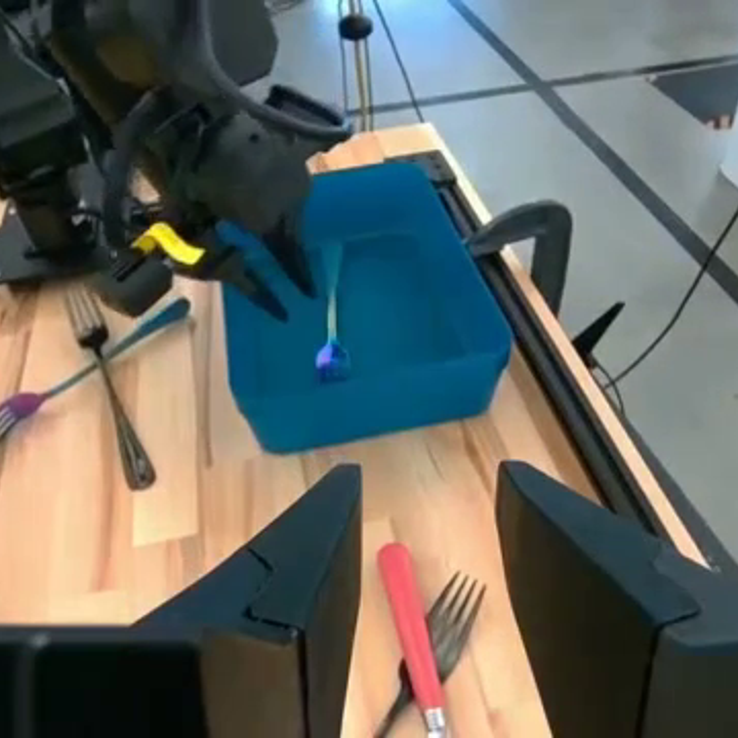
The red-handled utensil at <394, 556>: how far in front of the fingers, along the direction the hand points? A rough figure will do. Tell me briefly.
Something like 231 millimetres.
L/R offset to the slim iridescent utensil at <331, 357> from the tips? A rough figure will do. Tell me briefly.
Estimate: 44 millimetres to the left.
From where this photo was taken, how far away is the slim iridescent utensil at <331, 357>? A rough figure will do. Tell me briefly.
The depth is 508 millimetres.
